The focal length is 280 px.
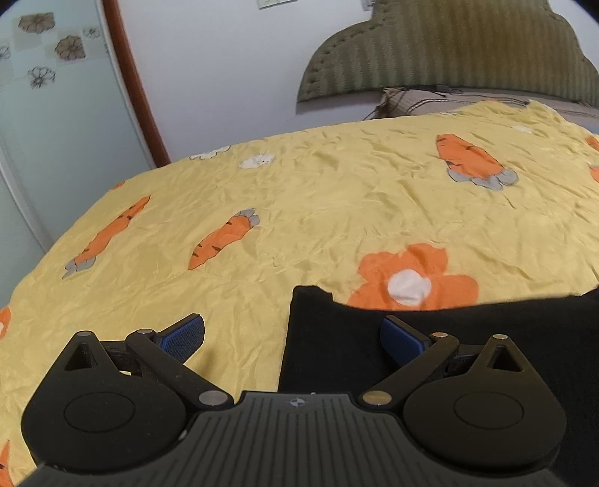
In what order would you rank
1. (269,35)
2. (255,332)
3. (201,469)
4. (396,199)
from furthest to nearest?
(269,35) > (396,199) > (255,332) > (201,469)

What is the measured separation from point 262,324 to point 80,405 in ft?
0.506

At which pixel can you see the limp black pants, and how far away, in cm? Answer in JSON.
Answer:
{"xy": [337, 348], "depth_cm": 14.0}

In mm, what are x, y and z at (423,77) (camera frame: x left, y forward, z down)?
(-572, 982, -785)

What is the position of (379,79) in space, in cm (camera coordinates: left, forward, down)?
(-36.3, 101.5, -75.2)

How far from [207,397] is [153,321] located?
0.191 m

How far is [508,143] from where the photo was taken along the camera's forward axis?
0.355 metres

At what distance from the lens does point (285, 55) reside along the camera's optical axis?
101.0 cm

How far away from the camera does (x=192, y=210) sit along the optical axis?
378 millimetres

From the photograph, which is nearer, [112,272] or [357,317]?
[357,317]

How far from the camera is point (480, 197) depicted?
0.833 feet

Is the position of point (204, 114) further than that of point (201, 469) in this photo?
Yes

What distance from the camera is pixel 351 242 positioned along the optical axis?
245 millimetres

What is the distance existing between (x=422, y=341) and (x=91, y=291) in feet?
1.158

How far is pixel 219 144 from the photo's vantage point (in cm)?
129.1

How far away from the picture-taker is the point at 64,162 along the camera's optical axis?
71.4 centimetres

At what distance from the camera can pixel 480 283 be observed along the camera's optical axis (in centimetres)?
17.4

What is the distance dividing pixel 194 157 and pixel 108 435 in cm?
67.1
